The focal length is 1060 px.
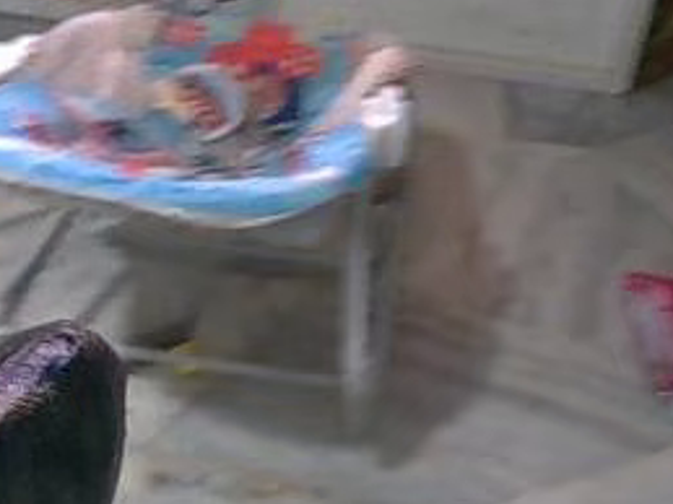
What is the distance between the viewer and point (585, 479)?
3.510ft

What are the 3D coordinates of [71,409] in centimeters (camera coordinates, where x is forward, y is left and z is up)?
(8.7, 2.2, -1.3)

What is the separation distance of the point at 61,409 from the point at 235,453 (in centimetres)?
100.9

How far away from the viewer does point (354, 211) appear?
0.98m

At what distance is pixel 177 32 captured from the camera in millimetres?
1349

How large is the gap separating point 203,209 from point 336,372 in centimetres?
37.7

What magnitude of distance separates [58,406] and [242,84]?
1245 millimetres

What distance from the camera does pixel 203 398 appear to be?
1.13 metres

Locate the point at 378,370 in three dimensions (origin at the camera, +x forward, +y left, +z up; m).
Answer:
(1.170, -0.046, -0.132)

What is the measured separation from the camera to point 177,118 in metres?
1.29

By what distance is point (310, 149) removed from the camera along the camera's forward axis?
0.99m

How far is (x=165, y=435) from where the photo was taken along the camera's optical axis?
1.09 meters

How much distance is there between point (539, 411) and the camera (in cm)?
114.1

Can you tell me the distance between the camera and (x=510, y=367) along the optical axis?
1192 mm

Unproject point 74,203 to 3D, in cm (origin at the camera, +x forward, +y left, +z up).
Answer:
(85.5, 20.9, 3.7)
